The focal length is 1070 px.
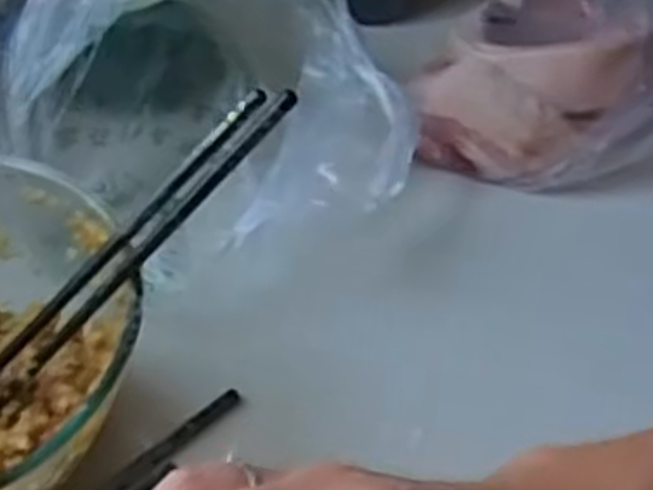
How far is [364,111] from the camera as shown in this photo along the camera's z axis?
61.1 centimetres

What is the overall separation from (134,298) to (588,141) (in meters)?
0.306

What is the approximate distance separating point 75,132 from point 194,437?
0.198 m

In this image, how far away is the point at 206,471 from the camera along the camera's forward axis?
11.82 inches

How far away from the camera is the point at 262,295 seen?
0.585 metres

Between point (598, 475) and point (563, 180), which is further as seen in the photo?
point (563, 180)

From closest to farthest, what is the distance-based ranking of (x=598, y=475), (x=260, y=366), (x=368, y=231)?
(x=598, y=475) < (x=260, y=366) < (x=368, y=231)

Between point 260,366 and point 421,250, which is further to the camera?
point 421,250

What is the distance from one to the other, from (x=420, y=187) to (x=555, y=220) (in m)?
0.080

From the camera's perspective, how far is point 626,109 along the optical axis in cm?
64.2

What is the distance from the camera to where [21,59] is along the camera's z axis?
1.895 ft

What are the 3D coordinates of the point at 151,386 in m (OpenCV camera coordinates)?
(-0.086, 0.070, 0.528)

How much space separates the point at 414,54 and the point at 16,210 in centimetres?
34.2

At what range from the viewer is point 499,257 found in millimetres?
622

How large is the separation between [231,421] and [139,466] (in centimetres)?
5.3

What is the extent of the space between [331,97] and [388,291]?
11.5 cm

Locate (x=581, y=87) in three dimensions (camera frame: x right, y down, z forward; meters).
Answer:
(0.150, -0.094, 0.641)

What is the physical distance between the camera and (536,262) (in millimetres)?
622

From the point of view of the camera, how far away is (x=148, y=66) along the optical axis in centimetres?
62.4

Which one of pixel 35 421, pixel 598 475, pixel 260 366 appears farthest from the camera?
pixel 260 366

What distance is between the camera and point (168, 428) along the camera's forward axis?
1.687ft

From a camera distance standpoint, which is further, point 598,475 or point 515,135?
point 515,135

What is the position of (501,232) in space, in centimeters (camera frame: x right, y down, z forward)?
(10.1, -0.7, 62.8)
